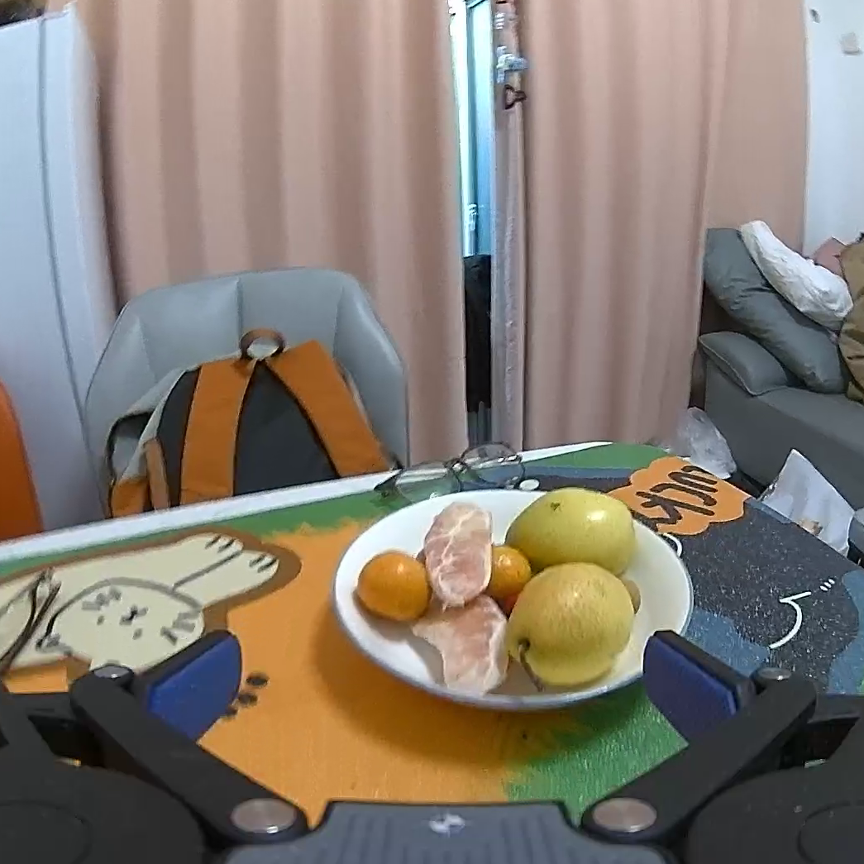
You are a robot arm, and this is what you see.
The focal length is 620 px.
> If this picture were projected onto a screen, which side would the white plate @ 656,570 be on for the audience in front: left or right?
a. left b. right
b
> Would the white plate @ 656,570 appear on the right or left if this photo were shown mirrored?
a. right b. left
b
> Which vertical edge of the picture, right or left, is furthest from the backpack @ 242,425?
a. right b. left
a
